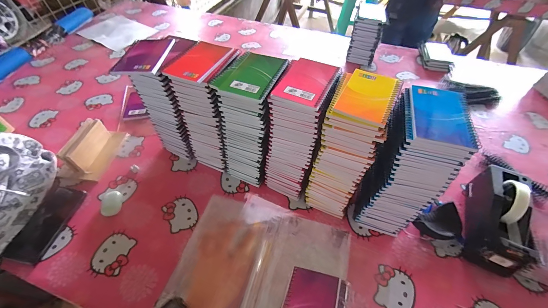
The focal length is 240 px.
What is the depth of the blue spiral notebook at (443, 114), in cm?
37.8
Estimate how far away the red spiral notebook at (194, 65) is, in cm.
48.2
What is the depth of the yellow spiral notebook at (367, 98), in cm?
40.5
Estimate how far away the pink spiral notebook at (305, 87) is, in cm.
42.8
